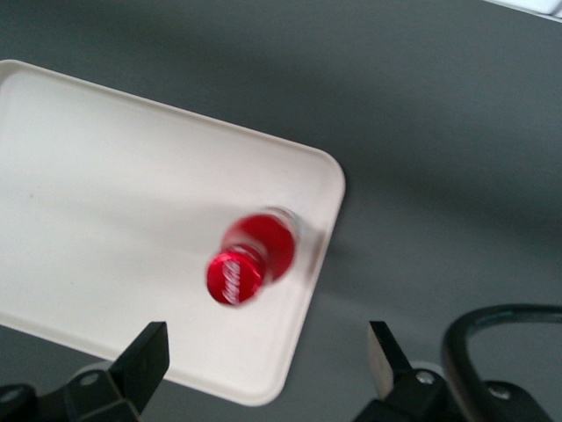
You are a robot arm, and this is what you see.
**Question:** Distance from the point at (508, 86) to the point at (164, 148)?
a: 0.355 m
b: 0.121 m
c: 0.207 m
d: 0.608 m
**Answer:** a

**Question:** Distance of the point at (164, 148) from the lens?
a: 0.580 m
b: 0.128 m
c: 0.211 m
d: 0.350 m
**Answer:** d

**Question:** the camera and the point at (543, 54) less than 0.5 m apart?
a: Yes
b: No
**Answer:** a

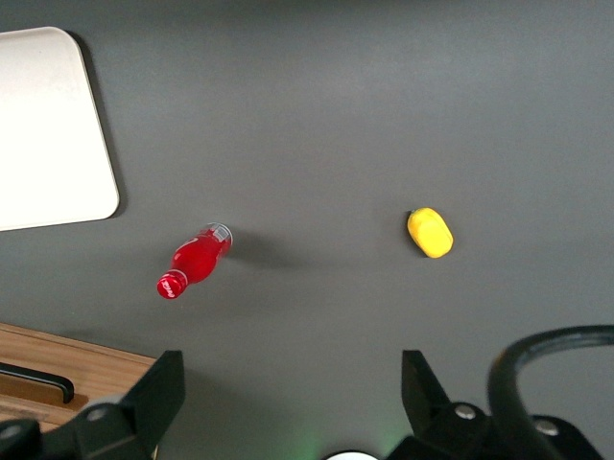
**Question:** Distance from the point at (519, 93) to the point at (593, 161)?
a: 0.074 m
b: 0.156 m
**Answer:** b

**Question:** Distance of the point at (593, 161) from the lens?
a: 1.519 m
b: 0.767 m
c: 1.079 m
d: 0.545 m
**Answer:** d

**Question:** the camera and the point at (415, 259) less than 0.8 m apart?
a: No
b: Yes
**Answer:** b

